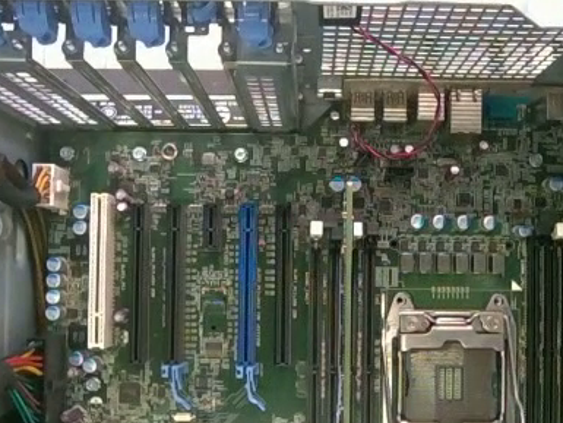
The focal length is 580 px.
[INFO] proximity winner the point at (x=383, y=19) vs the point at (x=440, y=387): the point at (x=383, y=19)
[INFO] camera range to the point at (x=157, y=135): 13.5 inches
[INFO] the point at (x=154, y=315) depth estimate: 13.0 inches
